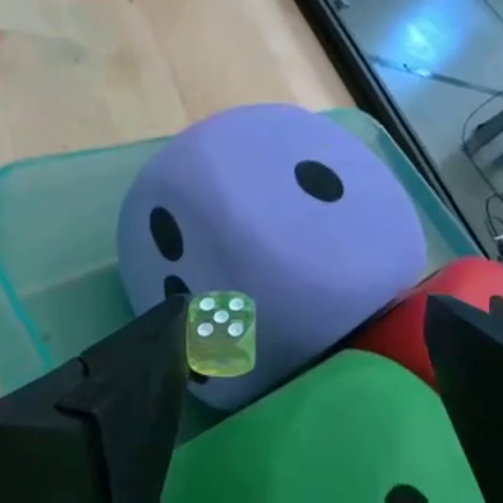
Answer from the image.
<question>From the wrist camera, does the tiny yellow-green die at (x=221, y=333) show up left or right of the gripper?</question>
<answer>It's left for the tiny yellow-green die at (x=221, y=333).</answer>
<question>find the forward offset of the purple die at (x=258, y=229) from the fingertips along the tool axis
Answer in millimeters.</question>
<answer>Estimated 29 mm.</answer>
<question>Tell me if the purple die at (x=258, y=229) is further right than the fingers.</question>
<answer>No.</answer>
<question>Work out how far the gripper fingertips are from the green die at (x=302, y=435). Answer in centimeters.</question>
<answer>Something like 3.0 cm.</answer>
